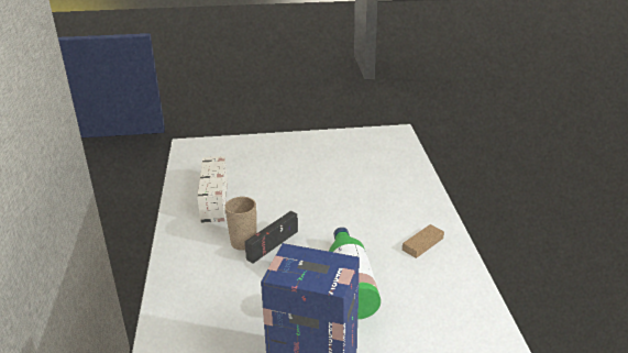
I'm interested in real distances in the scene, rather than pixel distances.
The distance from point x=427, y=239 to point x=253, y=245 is 33.7 cm.
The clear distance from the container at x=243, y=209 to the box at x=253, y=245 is 1.6 cm.
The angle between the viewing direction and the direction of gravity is 58 degrees.
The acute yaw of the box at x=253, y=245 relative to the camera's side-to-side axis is 50 degrees.
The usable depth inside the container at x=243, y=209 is 8.1 cm.
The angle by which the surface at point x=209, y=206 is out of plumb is 0 degrees.
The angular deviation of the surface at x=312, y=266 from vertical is 90 degrees.
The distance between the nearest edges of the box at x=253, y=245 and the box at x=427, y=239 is 21.4 cm.
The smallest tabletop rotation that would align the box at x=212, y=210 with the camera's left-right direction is 85 degrees.
